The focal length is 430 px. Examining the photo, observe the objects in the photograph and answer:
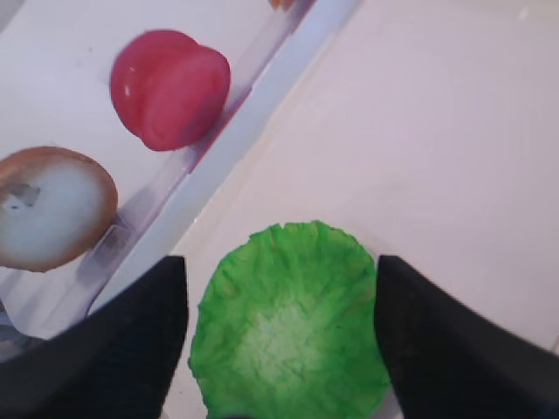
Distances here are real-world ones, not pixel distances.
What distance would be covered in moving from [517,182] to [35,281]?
374 millimetres

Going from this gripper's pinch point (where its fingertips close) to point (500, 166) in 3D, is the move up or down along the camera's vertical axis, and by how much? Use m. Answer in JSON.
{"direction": "up", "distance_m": 0.041}

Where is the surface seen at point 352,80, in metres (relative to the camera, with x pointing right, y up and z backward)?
(0.048, 0.079, -0.292)

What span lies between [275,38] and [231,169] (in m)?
0.12

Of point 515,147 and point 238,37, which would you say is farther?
point 238,37

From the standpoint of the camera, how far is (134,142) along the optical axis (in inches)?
14.69

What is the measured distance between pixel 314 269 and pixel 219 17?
265 millimetres

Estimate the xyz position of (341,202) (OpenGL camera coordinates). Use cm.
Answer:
(3.7, -0.4, -26.5)

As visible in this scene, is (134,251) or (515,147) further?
(134,251)

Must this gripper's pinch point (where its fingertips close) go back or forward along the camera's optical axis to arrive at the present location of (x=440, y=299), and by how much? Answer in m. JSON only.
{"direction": "back", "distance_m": 0.030}

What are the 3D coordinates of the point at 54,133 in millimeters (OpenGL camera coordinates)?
(-230, 63, -436)

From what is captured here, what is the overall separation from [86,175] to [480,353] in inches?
11.60

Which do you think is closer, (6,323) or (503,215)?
(503,215)

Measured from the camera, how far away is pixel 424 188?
24.5 centimetres

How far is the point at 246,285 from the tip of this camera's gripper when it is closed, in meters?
0.12

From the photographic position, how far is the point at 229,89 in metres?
0.32

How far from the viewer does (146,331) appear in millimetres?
89

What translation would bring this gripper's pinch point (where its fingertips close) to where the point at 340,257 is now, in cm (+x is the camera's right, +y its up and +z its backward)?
(3.1, -0.7, -9.9)

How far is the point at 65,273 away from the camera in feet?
1.16

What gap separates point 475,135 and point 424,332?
0.607ft

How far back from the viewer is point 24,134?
0.46m

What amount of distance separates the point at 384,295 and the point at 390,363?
0.02 m

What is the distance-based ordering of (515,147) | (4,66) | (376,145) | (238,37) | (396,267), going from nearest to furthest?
(396,267), (515,147), (376,145), (238,37), (4,66)

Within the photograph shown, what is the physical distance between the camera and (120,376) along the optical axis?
0.07 meters

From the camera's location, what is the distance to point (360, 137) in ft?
0.90

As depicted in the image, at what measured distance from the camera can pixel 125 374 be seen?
0.254 ft

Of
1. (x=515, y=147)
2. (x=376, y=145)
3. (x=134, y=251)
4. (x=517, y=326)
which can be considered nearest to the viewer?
(x=517, y=326)
